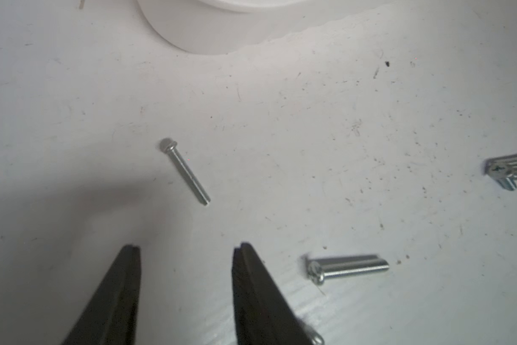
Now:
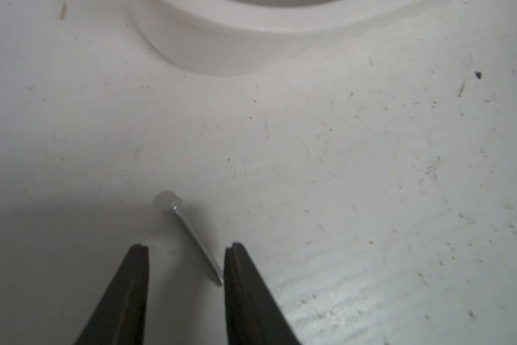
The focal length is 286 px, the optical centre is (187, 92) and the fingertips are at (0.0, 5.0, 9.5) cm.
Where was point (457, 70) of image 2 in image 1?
[373, 60]
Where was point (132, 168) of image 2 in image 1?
[138, 121]
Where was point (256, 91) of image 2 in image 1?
[231, 69]
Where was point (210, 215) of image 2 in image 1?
[198, 156]
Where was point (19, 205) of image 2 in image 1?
[49, 147]
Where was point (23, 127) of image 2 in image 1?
[51, 89]
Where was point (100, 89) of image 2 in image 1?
[112, 62]
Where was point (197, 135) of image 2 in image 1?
[188, 98]
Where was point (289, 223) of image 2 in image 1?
[255, 163]
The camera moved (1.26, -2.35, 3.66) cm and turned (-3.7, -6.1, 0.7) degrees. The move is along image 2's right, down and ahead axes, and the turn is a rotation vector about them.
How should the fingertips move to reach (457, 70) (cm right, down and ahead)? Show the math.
Match in image 1: (373, 60)
Lens distortion: small
With the camera's turn undone = (373, 60) rotated by (3.7, 6.1, -0.7) degrees = (421, 35)
Parallax in x = 421 − 457 = -36 px
Pixels from centre = 421 − 187 = 234 px
Depth = (focal length × move right − pixels from centre × move ahead) / parallax = (286 × 1.26 − 234 × 3.66) / (-36) = (360.36 − 856.44) / (-36) = -496.08 / (-36) = 13.8 cm
Right of the camera = (x − centre x) × depth / focal length = (457 − 187) × 13.8 / 286 = 13.0 cm
Down from the camera = (y − centre y) × depth / focal length = (70 − 92) × 13.8 / 286 = -1.1 cm
From the fingertips = (right, down, depth) − fingertips = (13.0, -1.1, 13.8) − (0.0, 5.0, 9.5) = (13.0, -6.1, 4.3) cm
Between the fingers? no
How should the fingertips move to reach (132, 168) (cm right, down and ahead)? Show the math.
Match in image 1: (138, 121)
Lens distortion: small
With the camera's turn undone = (138, 121) rotated by (3.7, 6.1, -0.7) degrees = (169, 103)
Parallax in y = 103 − 168 = -65 px
Pixels from centre = 103 − 92 = 11 px
Depth = (focal length × move down − pixels from centre × move ahead) / parallax = (286 × (-2.35) − 11 × 3.66) / (-65) = (-672.1 − 40.26) / (-65) = -712.36 / (-65) = 11.0 cm
Right of the camera ≈ -2.1 cm
Down from the camera ≈ 2.7 cm
From the fingertips = (right, down, depth) − fingertips = (-2.1, 2.7, 11.0) − (0.0, 5.0, 9.5) = (-2.1, -2.3, 1.5) cm
Between the fingers? no
